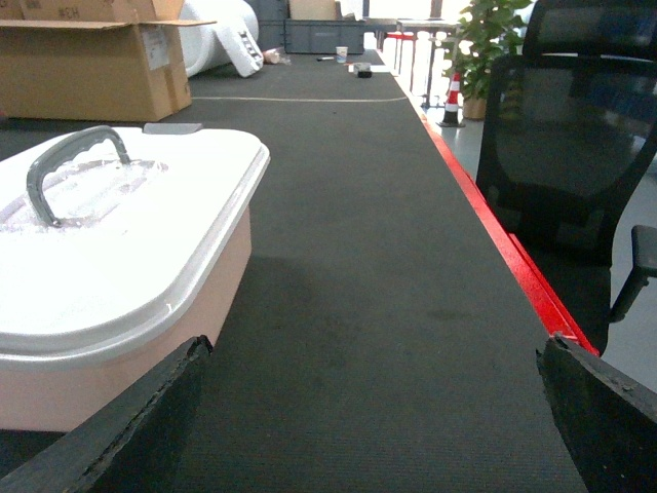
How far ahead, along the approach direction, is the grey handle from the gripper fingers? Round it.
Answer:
approx. 25cm
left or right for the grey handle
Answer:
left
